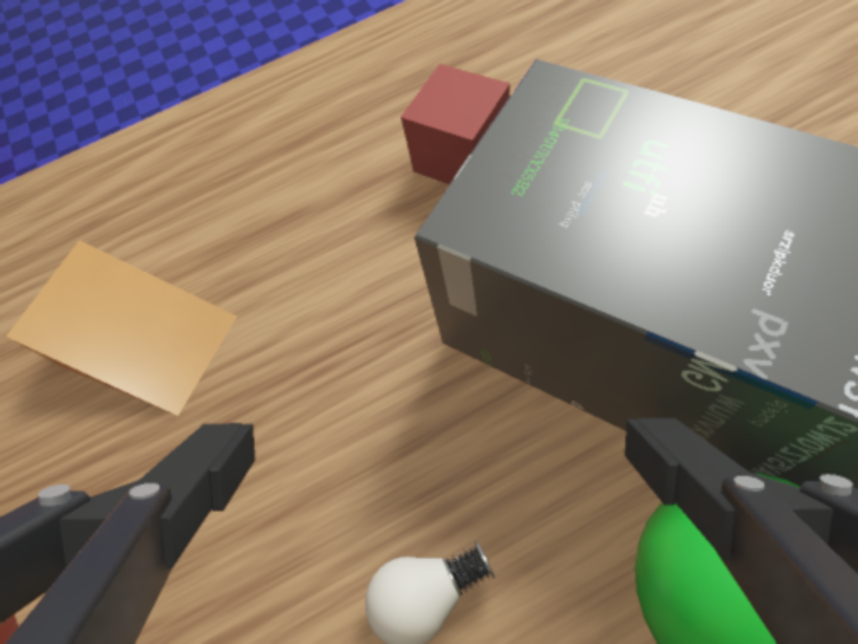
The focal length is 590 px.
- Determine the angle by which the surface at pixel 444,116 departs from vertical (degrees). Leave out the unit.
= 90
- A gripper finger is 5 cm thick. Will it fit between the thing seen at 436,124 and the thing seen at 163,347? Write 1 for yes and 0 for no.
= 1
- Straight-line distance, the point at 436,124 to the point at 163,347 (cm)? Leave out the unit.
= 14
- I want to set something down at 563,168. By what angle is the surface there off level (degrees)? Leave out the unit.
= 0
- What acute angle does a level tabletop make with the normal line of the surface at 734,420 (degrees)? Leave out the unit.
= 0
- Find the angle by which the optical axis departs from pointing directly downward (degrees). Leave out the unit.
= 28
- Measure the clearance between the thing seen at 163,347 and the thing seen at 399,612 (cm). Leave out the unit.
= 10
